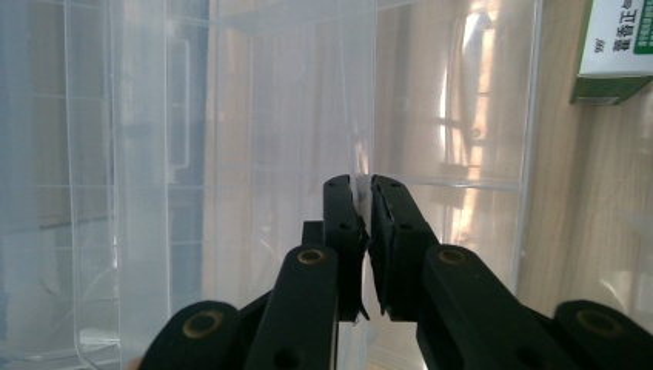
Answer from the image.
For the point at (x=393, y=56) and the point at (x=532, y=213), whose distance to the camera is larger? Answer: The point at (x=393, y=56)
Is the point at (x=579, y=273) more in the foreground than the point at (x=341, y=222)? Answer: No
What's the straight distance from the point at (x=624, y=154) over to the point at (x=341, y=222)? No need to be exact. Don't use digits. Answer: Twenty-three centimetres
